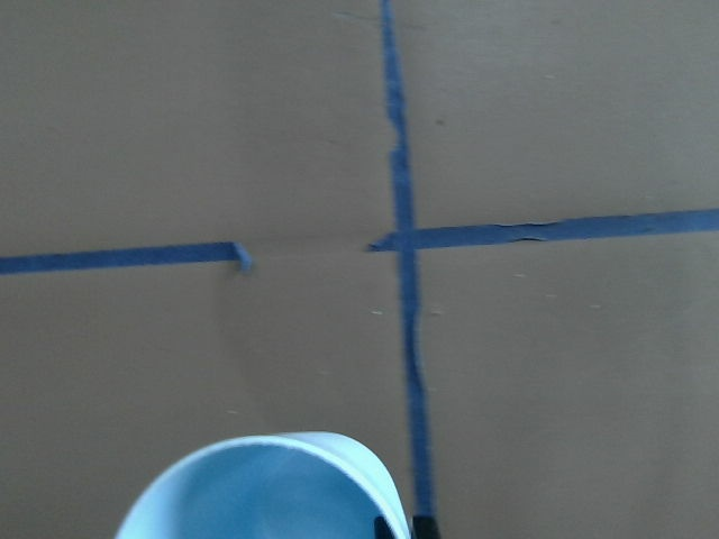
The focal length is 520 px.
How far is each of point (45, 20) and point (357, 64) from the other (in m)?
0.184

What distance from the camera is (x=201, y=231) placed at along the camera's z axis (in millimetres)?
278

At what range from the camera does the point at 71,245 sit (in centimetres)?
28.9

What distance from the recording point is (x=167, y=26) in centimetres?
28.4

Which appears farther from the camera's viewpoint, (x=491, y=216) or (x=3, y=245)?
(x=3, y=245)

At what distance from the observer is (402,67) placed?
265mm

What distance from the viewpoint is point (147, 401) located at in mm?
281

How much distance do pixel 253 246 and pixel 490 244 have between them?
122mm

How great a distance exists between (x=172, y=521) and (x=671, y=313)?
22.9cm

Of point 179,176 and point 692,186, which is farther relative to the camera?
point 179,176

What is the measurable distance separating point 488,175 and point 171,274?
174 millimetres

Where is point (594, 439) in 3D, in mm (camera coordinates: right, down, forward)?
(111, 82, 246)

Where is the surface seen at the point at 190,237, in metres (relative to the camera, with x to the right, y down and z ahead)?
(-0.092, -0.016, 0.279)

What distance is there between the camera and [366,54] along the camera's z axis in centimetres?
26.8

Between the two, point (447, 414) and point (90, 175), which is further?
point (90, 175)

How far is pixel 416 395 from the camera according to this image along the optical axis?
25.9 centimetres

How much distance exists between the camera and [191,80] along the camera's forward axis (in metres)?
0.281

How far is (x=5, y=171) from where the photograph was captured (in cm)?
29.6

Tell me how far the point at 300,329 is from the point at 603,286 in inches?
5.93

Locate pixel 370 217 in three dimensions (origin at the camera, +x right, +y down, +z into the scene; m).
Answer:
(0.005, -0.026, 0.266)

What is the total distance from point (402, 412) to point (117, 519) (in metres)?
0.168
